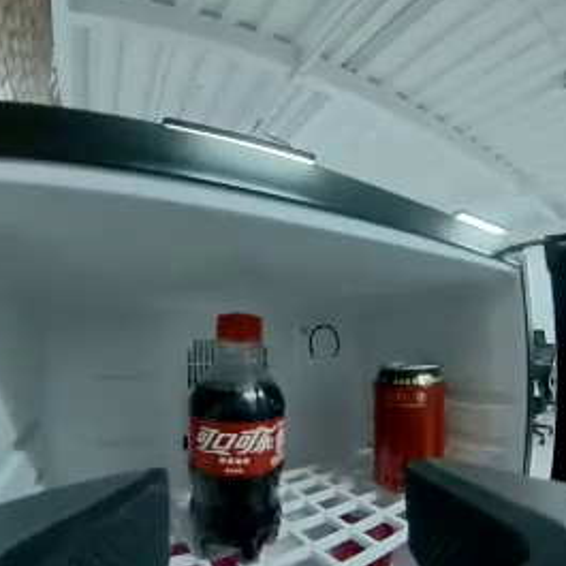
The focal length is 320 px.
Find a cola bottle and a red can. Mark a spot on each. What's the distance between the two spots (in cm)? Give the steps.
Cola bottle: at (238, 402), depth ~ 17.8 cm
Red can: at (409, 391), depth ~ 25.0 cm
Difference across the image ~ 13.1 cm
Depth difference = 25.0 - 17.8 = 7.2 cm
Total distance = sqrt(difference across the image**2 + depth difference**2) = sqrt(13.1**2 + 7.2**2) = 14.9 cm
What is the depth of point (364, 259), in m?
0.185
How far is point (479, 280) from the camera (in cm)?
25.7
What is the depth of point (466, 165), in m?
2.634
